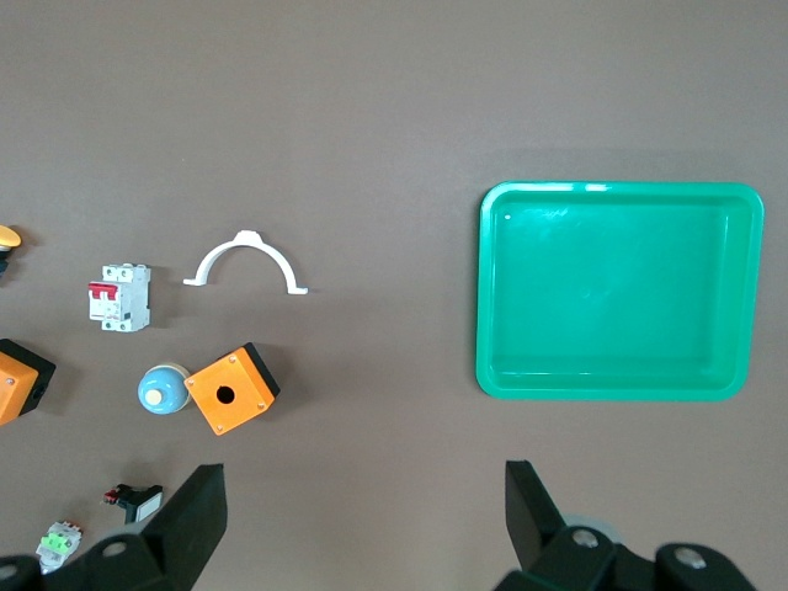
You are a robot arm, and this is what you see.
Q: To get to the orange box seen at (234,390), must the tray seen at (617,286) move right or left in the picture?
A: Left.
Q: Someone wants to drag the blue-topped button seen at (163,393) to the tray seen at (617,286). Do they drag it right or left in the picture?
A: Right.
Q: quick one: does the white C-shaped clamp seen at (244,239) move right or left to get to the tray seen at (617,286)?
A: Right.
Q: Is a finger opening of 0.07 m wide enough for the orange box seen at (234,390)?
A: Nope.
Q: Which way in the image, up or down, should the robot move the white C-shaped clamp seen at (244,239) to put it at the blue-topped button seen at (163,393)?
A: Down.
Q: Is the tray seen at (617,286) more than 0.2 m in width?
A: Yep.
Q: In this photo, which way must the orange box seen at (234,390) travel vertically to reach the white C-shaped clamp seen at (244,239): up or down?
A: Up.
